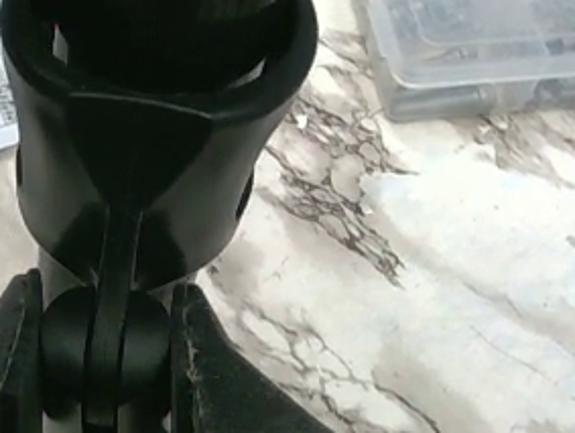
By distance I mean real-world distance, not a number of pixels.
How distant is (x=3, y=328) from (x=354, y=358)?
0.753ft

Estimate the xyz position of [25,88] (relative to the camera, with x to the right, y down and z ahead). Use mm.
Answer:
(-38, -18, 110)

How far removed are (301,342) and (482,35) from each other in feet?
0.53

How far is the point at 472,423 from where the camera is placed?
32.3cm

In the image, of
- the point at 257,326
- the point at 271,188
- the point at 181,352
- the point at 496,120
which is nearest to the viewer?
the point at 181,352

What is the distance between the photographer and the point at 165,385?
95 mm

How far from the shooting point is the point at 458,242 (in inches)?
14.30

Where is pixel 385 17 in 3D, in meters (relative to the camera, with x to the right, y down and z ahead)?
(0.043, -0.090, 0.371)

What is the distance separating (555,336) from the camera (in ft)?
1.14

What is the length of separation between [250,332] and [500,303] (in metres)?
0.10

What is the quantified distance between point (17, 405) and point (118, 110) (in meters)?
0.04

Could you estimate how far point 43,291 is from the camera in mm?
140

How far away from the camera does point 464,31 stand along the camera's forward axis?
0.37 metres

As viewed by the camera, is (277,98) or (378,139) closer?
(277,98)

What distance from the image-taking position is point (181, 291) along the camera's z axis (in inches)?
5.52

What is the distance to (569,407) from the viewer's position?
0.33m

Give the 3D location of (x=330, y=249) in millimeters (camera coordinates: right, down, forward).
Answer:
(17, 14, 354)

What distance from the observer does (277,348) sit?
0.33 meters

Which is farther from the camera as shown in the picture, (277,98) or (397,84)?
(397,84)

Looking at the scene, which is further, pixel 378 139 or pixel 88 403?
pixel 378 139

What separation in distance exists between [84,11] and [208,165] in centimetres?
2.9

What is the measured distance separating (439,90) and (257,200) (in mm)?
96

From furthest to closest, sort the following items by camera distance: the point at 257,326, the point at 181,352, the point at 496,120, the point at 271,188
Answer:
the point at 496,120, the point at 271,188, the point at 257,326, the point at 181,352
